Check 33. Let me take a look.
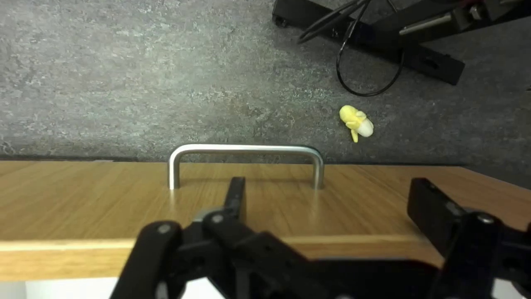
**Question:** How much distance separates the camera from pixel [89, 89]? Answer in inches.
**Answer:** 34.2 inches

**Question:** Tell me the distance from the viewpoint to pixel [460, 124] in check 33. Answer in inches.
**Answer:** 39.9 inches

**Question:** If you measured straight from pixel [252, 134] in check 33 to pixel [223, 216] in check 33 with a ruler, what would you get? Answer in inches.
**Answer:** 32.6 inches

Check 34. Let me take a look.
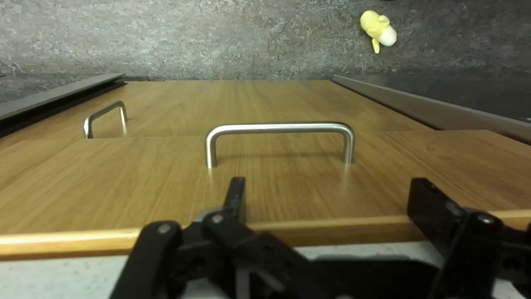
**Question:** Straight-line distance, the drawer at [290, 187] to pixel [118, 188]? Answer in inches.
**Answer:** 4.1 inches

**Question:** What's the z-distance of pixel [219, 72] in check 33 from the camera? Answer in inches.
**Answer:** 35.4 inches

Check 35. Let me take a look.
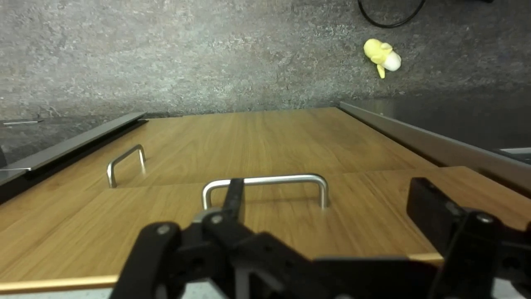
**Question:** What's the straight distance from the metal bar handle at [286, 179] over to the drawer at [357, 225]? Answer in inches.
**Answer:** 2.5 inches

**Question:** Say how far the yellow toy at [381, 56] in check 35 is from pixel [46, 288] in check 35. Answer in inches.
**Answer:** 35.9 inches

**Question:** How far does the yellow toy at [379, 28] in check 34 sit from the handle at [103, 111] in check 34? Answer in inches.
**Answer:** 30.5 inches

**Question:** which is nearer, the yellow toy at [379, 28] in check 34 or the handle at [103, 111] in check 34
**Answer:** the handle

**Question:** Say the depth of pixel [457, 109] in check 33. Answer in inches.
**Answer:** 39.4 inches

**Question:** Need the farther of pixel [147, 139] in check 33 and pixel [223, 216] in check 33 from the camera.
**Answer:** pixel [147, 139] in check 33

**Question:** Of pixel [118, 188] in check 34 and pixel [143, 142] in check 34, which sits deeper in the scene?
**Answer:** pixel [143, 142] in check 34

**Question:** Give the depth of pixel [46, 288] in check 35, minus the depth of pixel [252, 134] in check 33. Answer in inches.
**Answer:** -30.0 inches

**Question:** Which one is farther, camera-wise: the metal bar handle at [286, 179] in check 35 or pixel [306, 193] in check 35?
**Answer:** pixel [306, 193] in check 35

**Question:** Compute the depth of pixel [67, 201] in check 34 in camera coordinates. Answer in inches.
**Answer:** 6.7 inches

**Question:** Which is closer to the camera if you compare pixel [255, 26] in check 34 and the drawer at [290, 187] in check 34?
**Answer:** the drawer at [290, 187] in check 34

